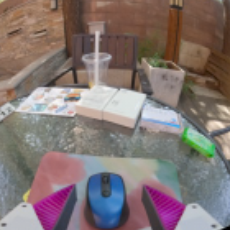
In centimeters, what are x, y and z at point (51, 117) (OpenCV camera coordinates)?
(-16.2, 0.3, 34.6)

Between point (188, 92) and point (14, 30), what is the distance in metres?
3.912

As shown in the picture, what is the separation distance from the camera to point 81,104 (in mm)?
345

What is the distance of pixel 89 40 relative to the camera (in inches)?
37.07

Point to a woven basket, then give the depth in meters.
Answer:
(165, 81), 1.498 meters

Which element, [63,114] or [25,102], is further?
[25,102]

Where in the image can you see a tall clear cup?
[97,63]

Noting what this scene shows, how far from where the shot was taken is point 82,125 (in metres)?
0.324

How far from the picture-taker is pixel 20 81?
135.8 centimetres

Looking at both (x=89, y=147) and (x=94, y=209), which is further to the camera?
(x=89, y=147)

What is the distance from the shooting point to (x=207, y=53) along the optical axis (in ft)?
8.649

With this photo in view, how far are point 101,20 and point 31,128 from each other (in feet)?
10.069

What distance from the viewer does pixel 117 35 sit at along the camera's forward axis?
3.041ft

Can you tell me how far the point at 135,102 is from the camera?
1.175 feet

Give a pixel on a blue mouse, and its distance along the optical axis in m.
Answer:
[107,199], 0.161 m

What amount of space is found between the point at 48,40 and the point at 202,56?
3.475 m

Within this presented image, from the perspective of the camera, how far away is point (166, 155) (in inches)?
10.38

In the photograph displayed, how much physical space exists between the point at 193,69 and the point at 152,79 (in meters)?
2.201

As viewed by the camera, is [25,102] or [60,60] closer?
[25,102]

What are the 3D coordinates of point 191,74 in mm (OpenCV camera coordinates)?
(1531, -856, 2526)
